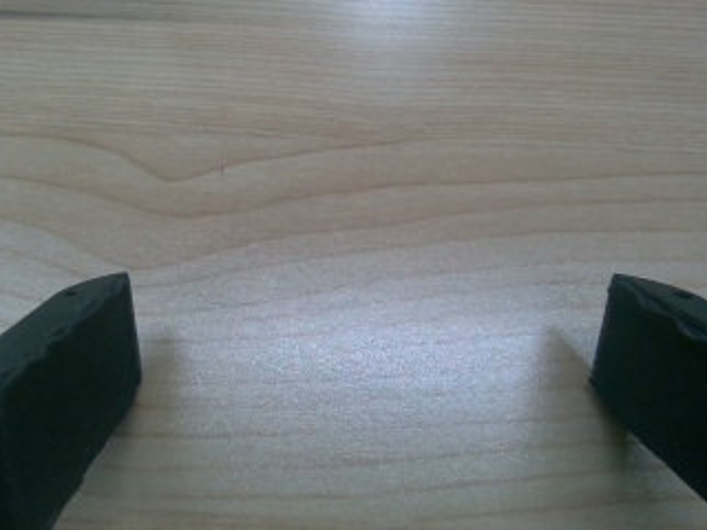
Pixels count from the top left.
Input: Give me the range from the camera to point column 467, row 93. I need it in cm.
Output: Around 16.2 centimeters
Input: If I drew a straight line from point column 688, row 102 to point column 155, row 109, how long would it be? I need it in cm.
Output: Around 17.6 centimeters
Input: Point column 182, row 173 and point column 688, row 102: how much farther off is the second one? I need it in cm.
Output: Around 2.6 centimeters
Input: For point column 155, row 109 and point column 621, row 444, whose distance to the camera is larger?
Output: Point column 155, row 109
Input: Does the camera see point column 520, row 319 at a greater distance than point column 635, row 23?
Output: No
Input: I'd like to know the distance between point column 621, row 444 and point column 520, row 319. I need it in cm.
Output: Around 3.7 centimeters
